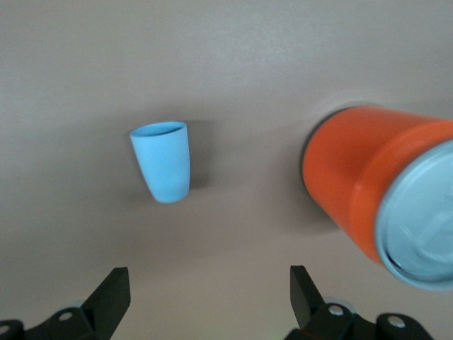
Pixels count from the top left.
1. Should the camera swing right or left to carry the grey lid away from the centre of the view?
left
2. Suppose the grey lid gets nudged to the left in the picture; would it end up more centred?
yes
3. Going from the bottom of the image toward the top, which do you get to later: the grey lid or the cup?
the cup
